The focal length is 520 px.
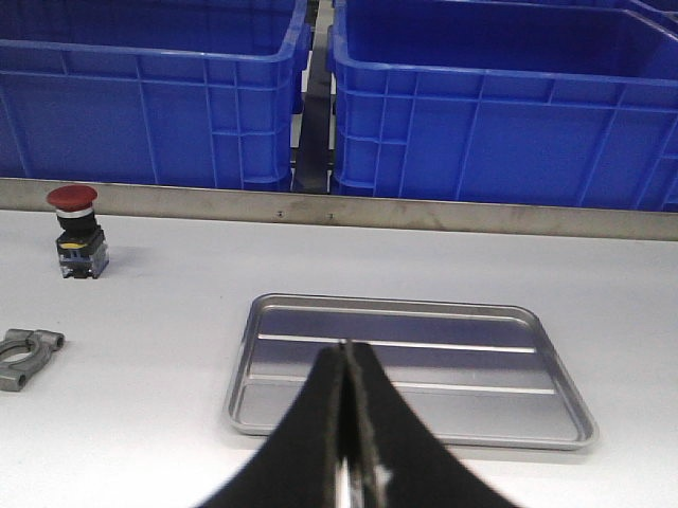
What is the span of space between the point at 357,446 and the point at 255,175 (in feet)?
1.666

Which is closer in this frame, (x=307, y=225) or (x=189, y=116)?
(x=189, y=116)

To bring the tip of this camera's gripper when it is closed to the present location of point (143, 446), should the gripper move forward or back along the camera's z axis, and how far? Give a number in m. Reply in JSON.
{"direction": "forward", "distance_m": 0.197}

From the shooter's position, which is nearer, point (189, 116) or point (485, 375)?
point (485, 375)

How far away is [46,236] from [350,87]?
0.341m

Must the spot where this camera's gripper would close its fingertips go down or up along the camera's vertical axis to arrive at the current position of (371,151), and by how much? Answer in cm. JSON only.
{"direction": "up", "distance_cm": 12.8}

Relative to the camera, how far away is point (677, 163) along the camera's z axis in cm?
55.6

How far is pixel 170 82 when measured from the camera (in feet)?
1.673

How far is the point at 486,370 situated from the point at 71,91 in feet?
1.521

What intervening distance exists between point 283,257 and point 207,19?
44.0 centimetres

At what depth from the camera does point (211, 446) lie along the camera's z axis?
1.039 feet

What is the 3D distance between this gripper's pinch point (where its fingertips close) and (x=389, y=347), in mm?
294

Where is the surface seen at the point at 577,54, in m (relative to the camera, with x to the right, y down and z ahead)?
(0.365, -0.283, 0.794)

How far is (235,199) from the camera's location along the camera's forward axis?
57.7cm

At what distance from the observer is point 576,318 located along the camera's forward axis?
45.7cm

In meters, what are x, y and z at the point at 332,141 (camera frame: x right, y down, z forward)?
(-0.005, -0.133, 0.688)

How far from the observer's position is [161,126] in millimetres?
540

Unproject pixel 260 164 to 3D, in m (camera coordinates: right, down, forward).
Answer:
(-0.082, -0.084, 0.565)

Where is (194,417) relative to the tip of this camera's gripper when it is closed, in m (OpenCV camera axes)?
(-0.093, 0.080, 0.219)

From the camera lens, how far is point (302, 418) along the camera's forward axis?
83 mm

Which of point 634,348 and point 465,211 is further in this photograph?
point 465,211

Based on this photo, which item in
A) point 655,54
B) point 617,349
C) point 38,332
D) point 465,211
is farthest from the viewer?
point 655,54

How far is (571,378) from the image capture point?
1.278 ft

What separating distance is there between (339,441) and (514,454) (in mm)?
285

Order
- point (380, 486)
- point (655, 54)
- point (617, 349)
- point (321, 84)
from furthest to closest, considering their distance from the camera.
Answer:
point (321, 84) > point (655, 54) > point (617, 349) > point (380, 486)

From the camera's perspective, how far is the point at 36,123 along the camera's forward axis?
54.0 cm

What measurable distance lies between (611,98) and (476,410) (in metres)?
0.346
